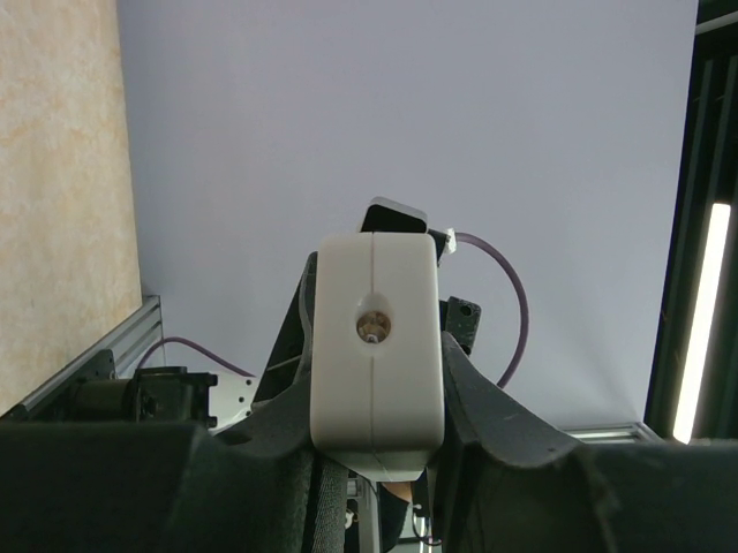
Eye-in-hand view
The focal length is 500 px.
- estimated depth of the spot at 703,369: 218.4 cm
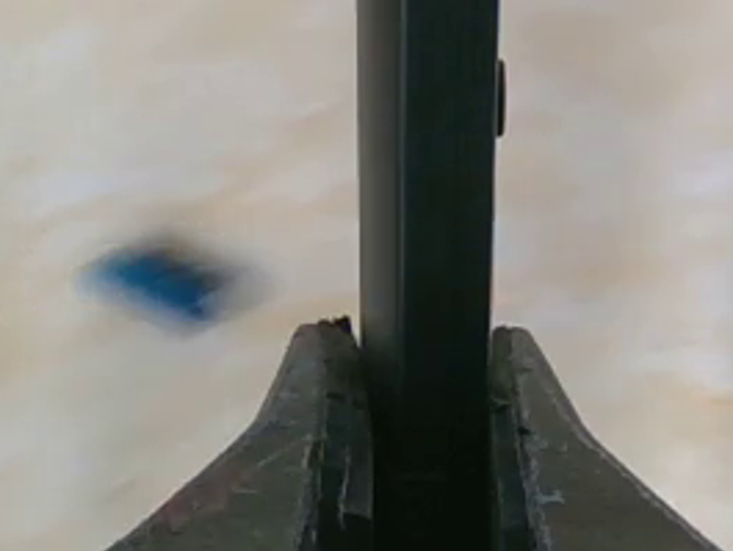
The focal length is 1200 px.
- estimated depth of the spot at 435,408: 11.0 cm
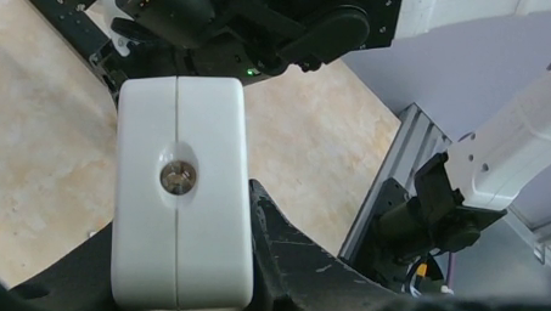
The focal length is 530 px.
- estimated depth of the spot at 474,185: 54.4 cm
